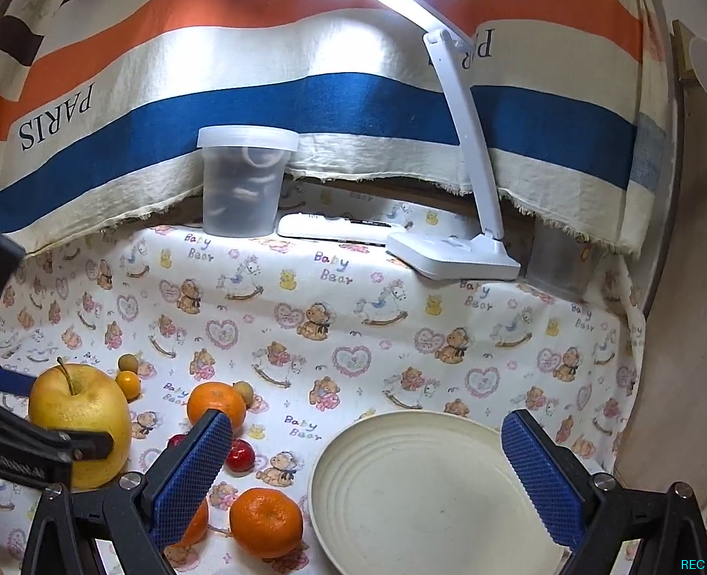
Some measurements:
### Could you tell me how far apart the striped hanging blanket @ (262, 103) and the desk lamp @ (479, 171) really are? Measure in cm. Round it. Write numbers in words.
twenty-four centimetres

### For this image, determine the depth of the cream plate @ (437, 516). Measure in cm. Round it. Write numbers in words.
eighteen centimetres

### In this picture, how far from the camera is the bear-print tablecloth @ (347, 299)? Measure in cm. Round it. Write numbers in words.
twenty-nine centimetres

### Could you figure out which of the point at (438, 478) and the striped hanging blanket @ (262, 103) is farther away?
the striped hanging blanket @ (262, 103)

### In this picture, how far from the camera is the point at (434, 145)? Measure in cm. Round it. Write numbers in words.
thirty-four centimetres

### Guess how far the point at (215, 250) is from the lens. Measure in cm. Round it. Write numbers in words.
twenty-eight centimetres

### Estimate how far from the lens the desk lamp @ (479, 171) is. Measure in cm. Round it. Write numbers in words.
twenty-eight centimetres

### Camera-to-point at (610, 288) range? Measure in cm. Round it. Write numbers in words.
thirty-one centimetres

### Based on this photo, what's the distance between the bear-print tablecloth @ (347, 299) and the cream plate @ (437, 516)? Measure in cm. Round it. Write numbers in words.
nineteen centimetres

